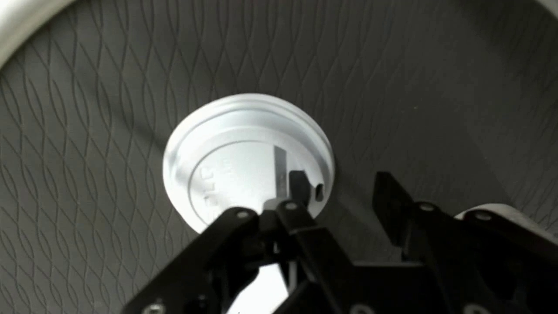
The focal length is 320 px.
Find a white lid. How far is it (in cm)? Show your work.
Pixel: (244, 165)
Endpoints: (162, 171), (331, 148)
Apparent size = √((331 - 162)² + (171 - 148)²) = 171 px
True size ≈ 8.6 cm
Distance = focal length × true size / apparent size = 320 × 8.6 / 171 = 16.1 cm
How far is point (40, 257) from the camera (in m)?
0.199
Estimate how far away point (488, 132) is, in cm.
17.5
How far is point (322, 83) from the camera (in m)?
0.155
